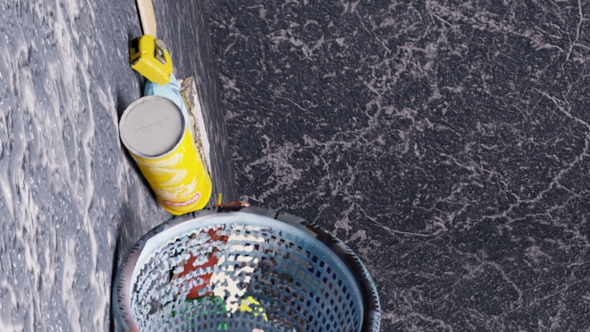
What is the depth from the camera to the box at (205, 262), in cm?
109.2
